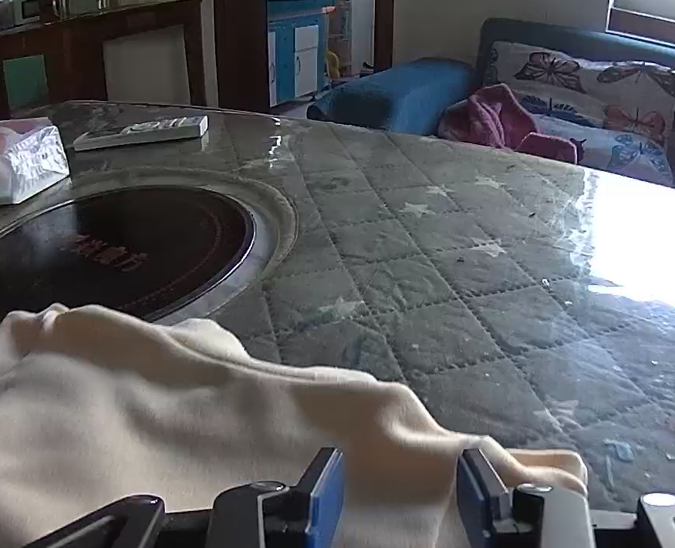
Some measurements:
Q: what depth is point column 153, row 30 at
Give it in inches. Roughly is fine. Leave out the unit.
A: 89
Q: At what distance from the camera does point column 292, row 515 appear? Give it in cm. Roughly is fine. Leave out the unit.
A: 10
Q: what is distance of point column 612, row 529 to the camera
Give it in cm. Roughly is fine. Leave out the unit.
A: 8
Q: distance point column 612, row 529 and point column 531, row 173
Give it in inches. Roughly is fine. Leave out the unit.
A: 18
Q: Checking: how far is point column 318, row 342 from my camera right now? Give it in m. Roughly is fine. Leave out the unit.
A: 0.28
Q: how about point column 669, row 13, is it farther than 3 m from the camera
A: no
